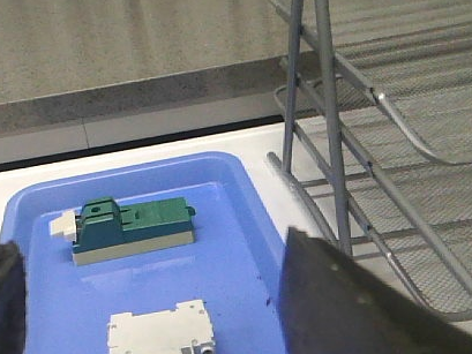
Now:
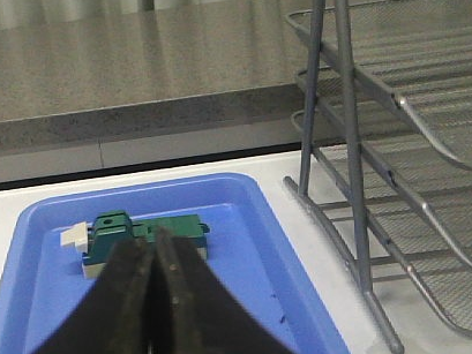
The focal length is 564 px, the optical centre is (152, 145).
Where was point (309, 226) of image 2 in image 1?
[292, 203]
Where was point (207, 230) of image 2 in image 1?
[193, 213]
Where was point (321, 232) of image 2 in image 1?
[303, 209]
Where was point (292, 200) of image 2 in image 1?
[276, 176]
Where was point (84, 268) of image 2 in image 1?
[74, 255]
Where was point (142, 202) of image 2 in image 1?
[129, 184]
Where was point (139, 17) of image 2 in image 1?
out of view
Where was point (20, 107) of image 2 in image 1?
[1, 90]
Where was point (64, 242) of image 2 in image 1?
[53, 232]
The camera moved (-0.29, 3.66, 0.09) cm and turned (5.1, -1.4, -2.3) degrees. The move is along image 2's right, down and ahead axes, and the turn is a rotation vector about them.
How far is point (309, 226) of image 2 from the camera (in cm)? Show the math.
Same point in image 1: (292, 203)
Lens distortion: small
Without the rotation = (292, 203) rotated by (-5.1, 1.4, 2.3) degrees = (305, 261)
Disparity in y = 261 - 226 = 35 px
Pixels from centre = 261 - 145 = 116 px
Depth = (focal length * move down - pixels from centre * move ahead) / disparity = (564 * 3.66 - 116 * 0.09) / 35 = (2064.24 - 10.44) / 35 = 2053.8 / 35 = 58.7 cm
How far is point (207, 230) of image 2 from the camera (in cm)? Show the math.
Same point in image 1: (193, 213)
Lens distortion: small
Without the rotation = (193, 213) rotated by (-5.1, 1.4, 2.3) degrees = (204, 267)
Disparity in y = 267 - 230 = 37 px
Pixels from centre = 267 - 145 = 122 px
Depth = (focal length * move down - pixels from centre * move ahead) / disparity = (564 * 3.66 - 122 * 0.09) / 37 = (2064.24 - 10.98) / 37 = 2053.26 / 37 = 55.5 cm
